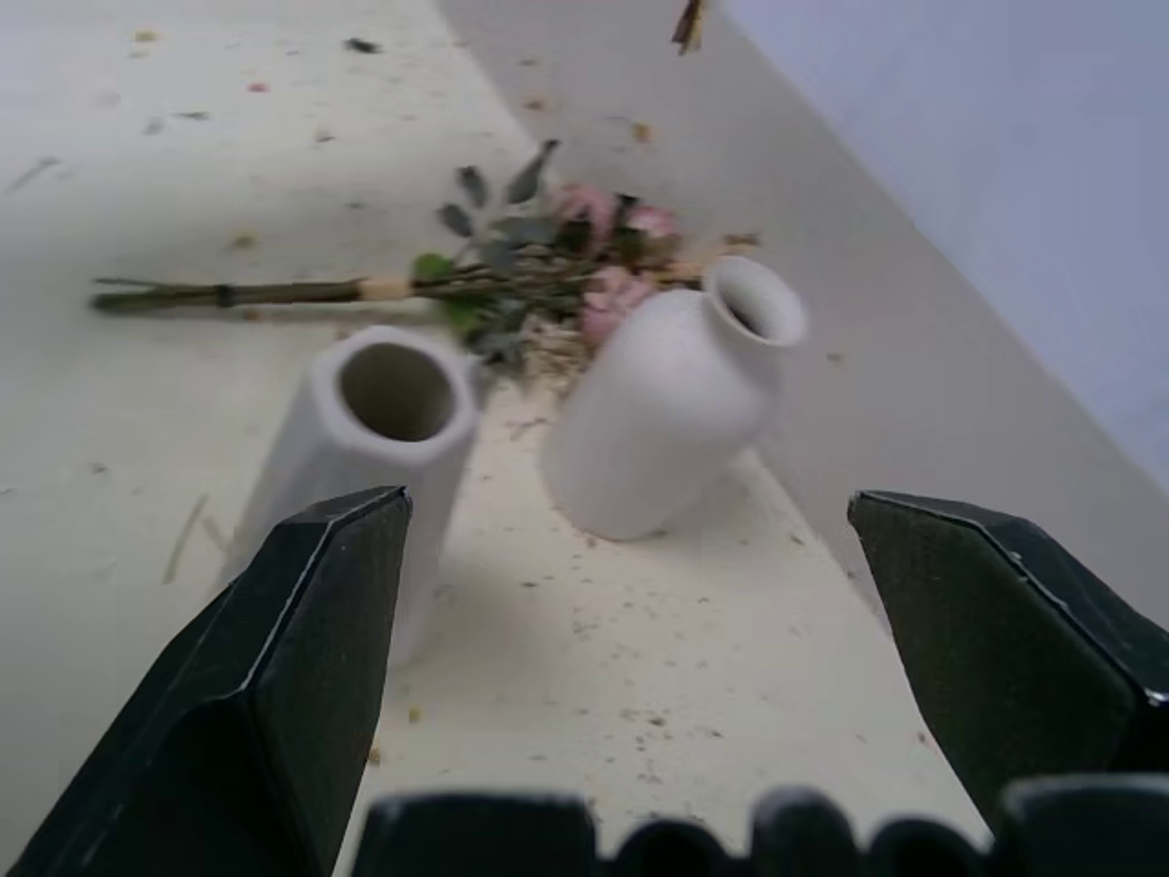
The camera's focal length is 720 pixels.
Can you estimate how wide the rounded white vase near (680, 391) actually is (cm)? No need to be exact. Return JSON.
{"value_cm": 7}
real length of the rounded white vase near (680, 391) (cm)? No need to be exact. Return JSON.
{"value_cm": 14}
